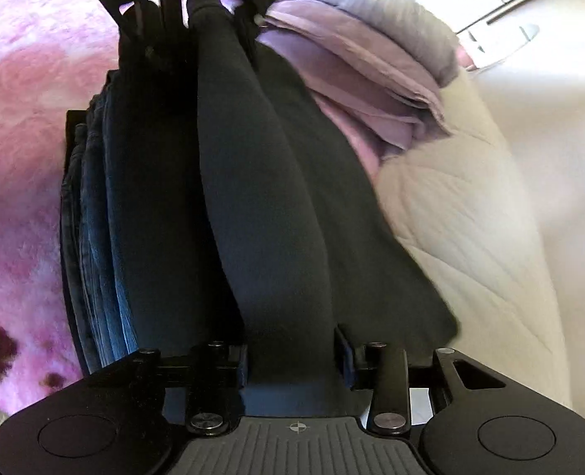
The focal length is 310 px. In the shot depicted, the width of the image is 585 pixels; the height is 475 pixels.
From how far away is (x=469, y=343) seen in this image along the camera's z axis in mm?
278

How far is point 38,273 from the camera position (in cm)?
17.8

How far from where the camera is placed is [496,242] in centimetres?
35.9

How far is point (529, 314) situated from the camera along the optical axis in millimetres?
273

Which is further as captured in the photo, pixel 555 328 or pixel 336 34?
pixel 336 34

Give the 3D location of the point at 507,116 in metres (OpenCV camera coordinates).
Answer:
(0.633, -0.373, 0.711)

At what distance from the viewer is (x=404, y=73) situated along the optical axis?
1.668ft

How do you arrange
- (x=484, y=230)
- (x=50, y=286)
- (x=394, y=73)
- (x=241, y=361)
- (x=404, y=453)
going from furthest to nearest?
(x=394, y=73), (x=484, y=230), (x=50, y=286), (x=241, y=361), (x=404, y=453)

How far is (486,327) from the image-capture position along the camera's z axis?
0.930ft

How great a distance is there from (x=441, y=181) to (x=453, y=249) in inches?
6.69

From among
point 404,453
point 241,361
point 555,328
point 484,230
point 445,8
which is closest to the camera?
point 404,453

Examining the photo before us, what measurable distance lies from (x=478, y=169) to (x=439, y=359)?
518 mm

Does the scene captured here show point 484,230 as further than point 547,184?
No

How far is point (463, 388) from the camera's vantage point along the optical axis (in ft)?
0.193

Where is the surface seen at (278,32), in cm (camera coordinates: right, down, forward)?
(-3.0, -39.6, 50.2)

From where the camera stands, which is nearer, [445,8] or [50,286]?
[50,286]

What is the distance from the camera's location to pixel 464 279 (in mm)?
341

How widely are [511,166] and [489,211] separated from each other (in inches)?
7.56

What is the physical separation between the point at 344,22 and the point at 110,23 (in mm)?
412

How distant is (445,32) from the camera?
49.5cm

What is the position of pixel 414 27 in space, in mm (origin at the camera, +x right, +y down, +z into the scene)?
(237, -424, 479)

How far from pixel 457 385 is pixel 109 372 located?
90 millimetres

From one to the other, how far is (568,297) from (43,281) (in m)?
0.673
